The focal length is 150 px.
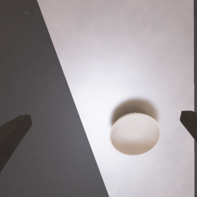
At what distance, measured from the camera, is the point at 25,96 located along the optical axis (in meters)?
0.274

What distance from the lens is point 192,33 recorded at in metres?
0.220

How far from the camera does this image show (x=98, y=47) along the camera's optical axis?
23.2cm

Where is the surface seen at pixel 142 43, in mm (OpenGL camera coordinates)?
(68, 85, -228)

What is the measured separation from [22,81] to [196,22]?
292 millimetres

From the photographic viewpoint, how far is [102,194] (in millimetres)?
380

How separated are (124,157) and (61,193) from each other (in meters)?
0.197

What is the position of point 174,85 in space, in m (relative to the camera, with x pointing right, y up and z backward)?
(0.131, 0.023, -0.254)

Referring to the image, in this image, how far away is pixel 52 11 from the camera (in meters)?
0.215

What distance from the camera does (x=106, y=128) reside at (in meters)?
0.294

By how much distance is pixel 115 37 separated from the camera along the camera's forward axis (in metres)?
0.226

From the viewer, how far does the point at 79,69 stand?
24.8 cm

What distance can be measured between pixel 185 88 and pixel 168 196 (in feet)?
0.965

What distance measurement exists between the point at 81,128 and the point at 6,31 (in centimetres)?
20.3

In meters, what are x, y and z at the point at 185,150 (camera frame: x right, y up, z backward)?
(0.186, -0.111, -0.312)

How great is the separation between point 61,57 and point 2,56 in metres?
0.096

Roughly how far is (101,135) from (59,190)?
0.201 m

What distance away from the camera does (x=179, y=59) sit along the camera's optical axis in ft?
0.773
